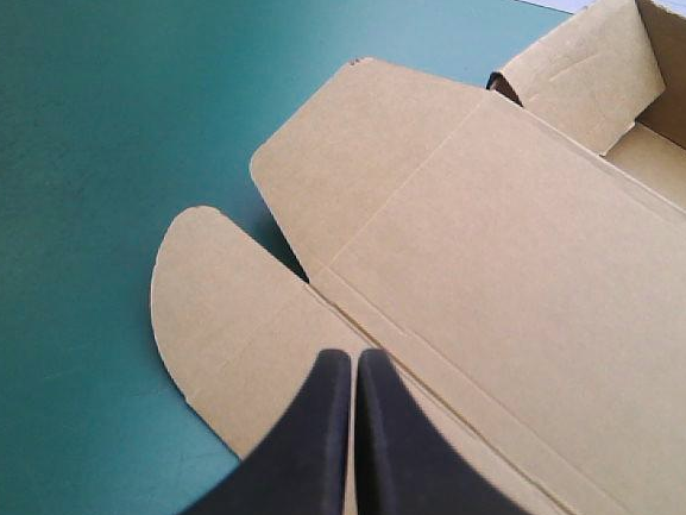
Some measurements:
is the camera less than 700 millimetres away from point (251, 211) yes
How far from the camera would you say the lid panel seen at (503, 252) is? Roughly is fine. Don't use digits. three hundred fifty-seven millimetres
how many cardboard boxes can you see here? there's one cardboard box.
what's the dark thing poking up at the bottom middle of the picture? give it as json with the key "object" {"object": "gripper fingers"}
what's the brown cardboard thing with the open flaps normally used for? it's used for packing, storing or shipping things.
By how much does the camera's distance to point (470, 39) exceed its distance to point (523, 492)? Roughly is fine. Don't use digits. two hundred sixty-one millimetres
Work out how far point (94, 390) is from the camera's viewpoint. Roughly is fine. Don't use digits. three hundred forty-five millimetres
